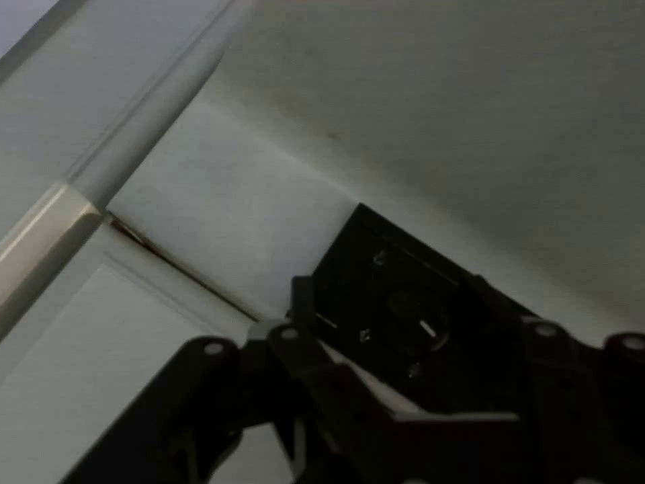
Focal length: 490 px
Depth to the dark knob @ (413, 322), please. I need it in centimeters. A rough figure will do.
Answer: 18 cm
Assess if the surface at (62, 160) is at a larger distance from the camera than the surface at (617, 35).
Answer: Yes
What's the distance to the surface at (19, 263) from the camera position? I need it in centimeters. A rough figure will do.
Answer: 18 cm
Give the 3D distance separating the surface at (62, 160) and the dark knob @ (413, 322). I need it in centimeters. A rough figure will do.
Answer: 15 cm
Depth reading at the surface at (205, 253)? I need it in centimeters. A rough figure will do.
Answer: 18 cm
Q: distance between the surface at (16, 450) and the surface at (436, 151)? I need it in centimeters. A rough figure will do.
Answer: 17 cm
